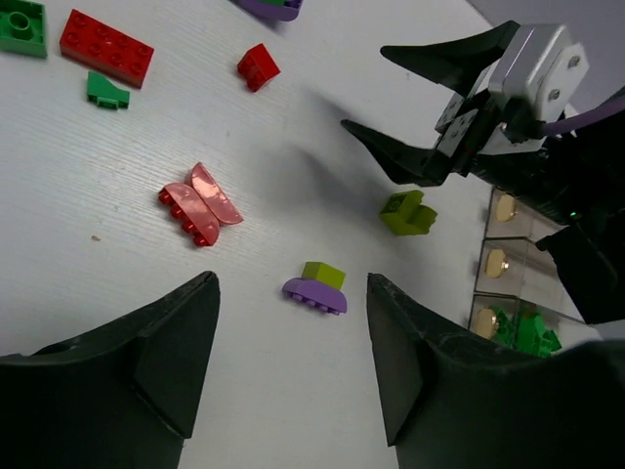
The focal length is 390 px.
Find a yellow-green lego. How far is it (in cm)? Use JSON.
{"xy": [404, 215], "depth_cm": 43.6}
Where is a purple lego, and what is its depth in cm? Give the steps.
Location: (315, 293)
Edge pixels: (286, 282), (346, 306)
Apparent size = sqrt((346 - 286)^2 + (306 - 282)^2) = 65 px
True size: about 6.7 cm
Distance = focal length * true size / apparent size = 390 * 6.7 / 65 = 40.2 cm
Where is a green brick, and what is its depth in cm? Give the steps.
Location: (317, 271)
Edge pixels: (305, 267), (343, 280)
Apparent size = sqrt((343 - 305)^2 + (280 - 267)^2) = 40 px
True size: about 4.1 cm
Distance = focal length * true size / apparent size = 390 * 4.1 / 40 = 40.0 cm
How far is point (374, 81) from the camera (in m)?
0.46
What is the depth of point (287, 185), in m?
0.40
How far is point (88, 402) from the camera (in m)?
0.06
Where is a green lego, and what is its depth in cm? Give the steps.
Location: (103, 93)
Edge pixels: (98, 105), (112, 83)
Apparent size = sqrt((112 - 98)^2 + (105 - 83)^2) = 26 px
True size: about 2.2 cm
Distance = focal length * true size / apparent size = 390 * 2.2 / 26 = 33.0 cm
